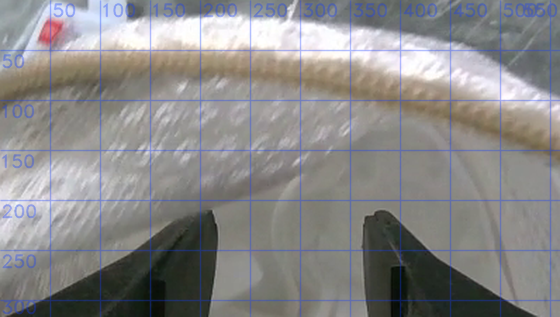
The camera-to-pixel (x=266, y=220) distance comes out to 212 millimeters.
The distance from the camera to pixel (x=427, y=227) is 202 millimeters.
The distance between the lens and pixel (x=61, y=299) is 93 millimeters.
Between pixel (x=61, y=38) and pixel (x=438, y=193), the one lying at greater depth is pixel (x=61, y=38).
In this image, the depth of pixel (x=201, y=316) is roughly 144 millimeters.
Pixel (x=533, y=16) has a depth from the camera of 218 millimeters.
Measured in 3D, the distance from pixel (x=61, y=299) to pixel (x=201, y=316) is 56 millimeters.
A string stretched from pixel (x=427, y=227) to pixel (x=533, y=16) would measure 89 millimeters.
